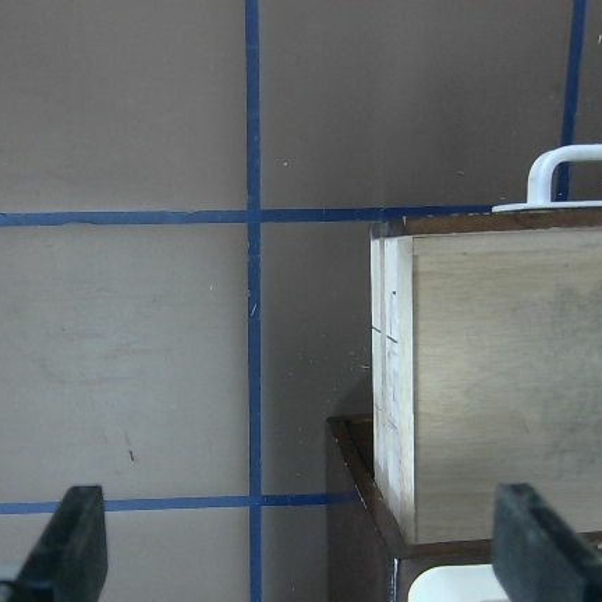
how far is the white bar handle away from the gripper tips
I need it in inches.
10.4 inches
